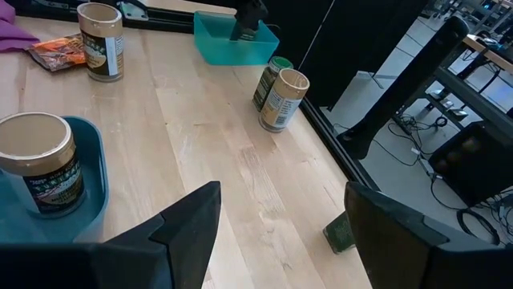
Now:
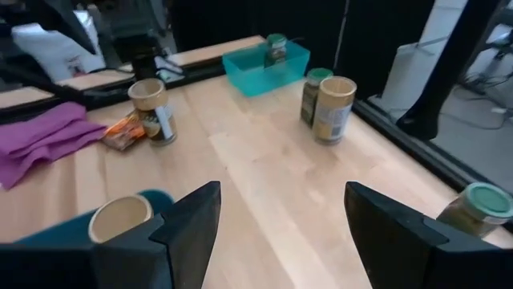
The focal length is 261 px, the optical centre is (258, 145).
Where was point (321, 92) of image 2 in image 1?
[278, 80]
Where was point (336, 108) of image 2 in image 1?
[287, 98]
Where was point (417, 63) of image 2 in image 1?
[369, 90]
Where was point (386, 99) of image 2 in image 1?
[334, 114]
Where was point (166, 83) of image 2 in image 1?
[124, 18]
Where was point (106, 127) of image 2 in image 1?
[38, 40]
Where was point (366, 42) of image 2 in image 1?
[333, 56]
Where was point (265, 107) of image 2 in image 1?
[222, 78]
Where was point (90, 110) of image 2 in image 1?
[21, 15]
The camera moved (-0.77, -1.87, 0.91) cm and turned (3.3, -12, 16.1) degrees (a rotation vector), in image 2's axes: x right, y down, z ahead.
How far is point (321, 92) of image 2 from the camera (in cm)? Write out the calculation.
Same point in image 1: (278, 80)
Lens distortion: small
Corrected for the turn = (278, 80) rotated by (-3.3, 12, -16.1) degrees = (316, 83)
Disparity in y = 83 − 92 = -9 px, too small to triangulate
Depth by eye ≈ 43.0 cm
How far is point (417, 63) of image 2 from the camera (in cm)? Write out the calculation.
Same point in image 1: (369, 90)
Lens distortion: small
Corrected for the turn = (369, 90) rotated by (-3.3, 12, -16.1) degrees = (417, 61)
Disparity in y = 61 − 63 = -2 px, too small to triangulate
Depth by eye ≈ 246.3 cm
